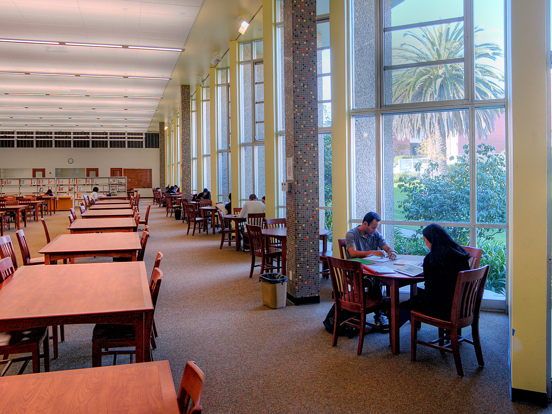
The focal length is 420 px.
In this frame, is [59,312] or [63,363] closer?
[59,312]

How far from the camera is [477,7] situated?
457cm

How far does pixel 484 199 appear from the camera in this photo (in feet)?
15.2

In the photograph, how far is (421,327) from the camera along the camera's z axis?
159 inches

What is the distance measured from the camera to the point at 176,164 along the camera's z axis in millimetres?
21512

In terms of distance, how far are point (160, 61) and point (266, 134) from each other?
5082mm

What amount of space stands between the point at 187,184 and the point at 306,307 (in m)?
10.8

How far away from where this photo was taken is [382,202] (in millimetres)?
5297

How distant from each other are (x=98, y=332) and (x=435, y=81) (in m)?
4.35

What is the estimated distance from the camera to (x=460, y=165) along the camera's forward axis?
15.6ft

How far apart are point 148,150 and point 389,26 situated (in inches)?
1061

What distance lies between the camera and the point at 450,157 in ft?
15.9

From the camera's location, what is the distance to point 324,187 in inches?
263

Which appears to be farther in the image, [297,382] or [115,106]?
[115,106]

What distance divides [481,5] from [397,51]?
1.00 meters

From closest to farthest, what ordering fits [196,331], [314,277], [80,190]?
[196,331], [314,277], [80,190]

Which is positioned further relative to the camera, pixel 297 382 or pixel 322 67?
pixel 322 67

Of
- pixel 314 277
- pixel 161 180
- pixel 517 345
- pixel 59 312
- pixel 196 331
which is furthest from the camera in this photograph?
pixel 161 180

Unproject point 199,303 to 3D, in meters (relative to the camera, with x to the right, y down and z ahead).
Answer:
(-0.89, 1.12, 4.88)

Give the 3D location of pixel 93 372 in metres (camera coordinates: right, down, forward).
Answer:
(-0.70, 0.63, 1.60)

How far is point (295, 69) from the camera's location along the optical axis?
4776 mm

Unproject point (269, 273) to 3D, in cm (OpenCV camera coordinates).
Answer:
(-8, 83, 522)

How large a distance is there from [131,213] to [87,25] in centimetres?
386
